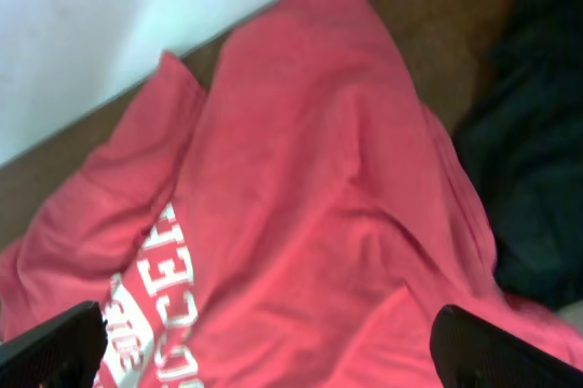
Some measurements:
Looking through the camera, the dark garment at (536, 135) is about 281 mm away.
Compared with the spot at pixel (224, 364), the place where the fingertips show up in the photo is higher.
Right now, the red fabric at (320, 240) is 232 mm from the gripper tips.
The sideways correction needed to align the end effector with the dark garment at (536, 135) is 216 mm right.
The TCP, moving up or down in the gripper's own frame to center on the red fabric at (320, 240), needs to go 103 mm down.
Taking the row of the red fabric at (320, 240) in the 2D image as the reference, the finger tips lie below it.
